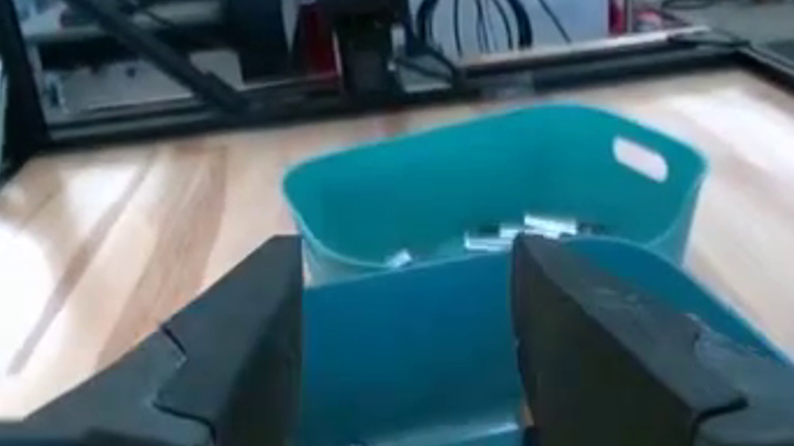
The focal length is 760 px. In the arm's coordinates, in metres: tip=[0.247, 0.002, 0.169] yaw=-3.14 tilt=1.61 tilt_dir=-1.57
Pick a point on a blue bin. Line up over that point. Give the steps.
Blue bin: pixel (569, 161)
Going straight down, the gripper lands: below the picture
Offset right in the picture ≈ 0.122 m
Offset up in the picture ≈ 0.339 m
Picture right, in the arm's axes = (cos(yaw), sin(yaw)) = (cos(-3.14), sin(-3.14)) = (-1.000, -0.002)
Picture up, in the arm's axes = (-sin(yaw), cos(yaw)) = (0.002, -1.000)
Move = offset right * picture right + offset up * picture up = 0.122 * (-1.000, -0.002) + 0.339 * (0.002, -1.000) = (-0.121, -0.339) m
Target = tip + move = (0.247, 0.002) + (-0.121, -0.339) = (0.126, -0.337) m
Length of the move = sqrt((-0.121)^2 + (-0.339)^2) = 0.360 m
Lined up already (within 0.02 m)? 0.360 >= 0.02, so no
